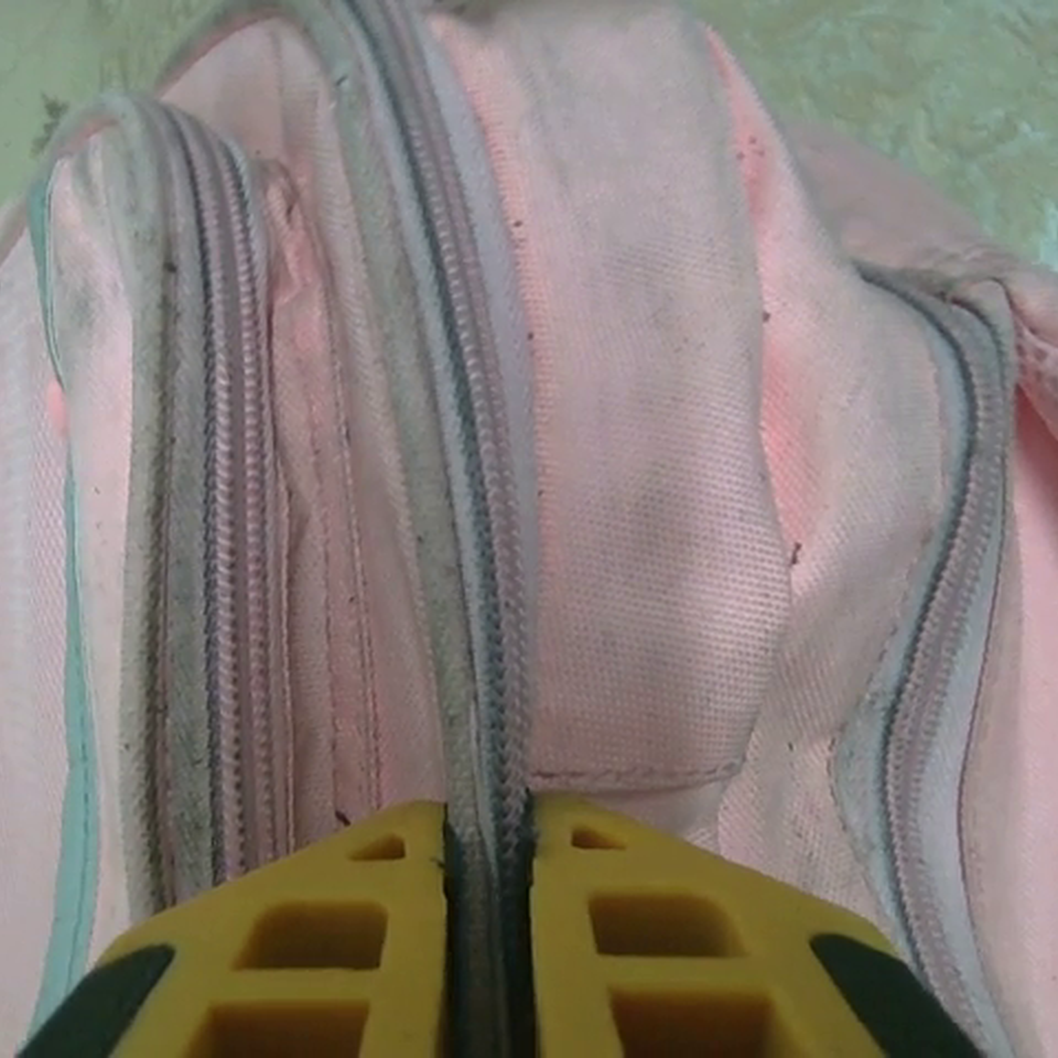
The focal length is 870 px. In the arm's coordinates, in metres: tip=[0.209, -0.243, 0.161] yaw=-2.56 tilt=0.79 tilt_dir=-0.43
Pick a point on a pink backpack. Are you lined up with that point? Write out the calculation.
Pink backpack: pixel (437, 406)
Going straight down, the gripper lands at: (495, 849)
Offset right in the picture: about -0.001 m
Offset up in the picture: about 0.047 m
Picture right, in the arm's axes = (cos(yaw), sin(yaw)) = (cos(-2.56), sin(-2.56)) = (-0.836, -0.549)
Picture up, in the arm's axes = (-sin(yaw), cos(yaw)) = (0.549, -0.836)
Move = offset right * picture right + offset up * picture up = -0.001 * (-0.836, -0.549) + 0.047 * (0.549, -0.836) = (0.027, -0.039) m
New position = tip + move = (0.209, -0.243) + (0.027, -0.039) = (0.236, -0.282) m
Length of the move = sqrt(0.027^2 + (-0.039)^2) = 0.047 m
Lined up (within 0.02 m)? 0.047 >= 0.02, so no
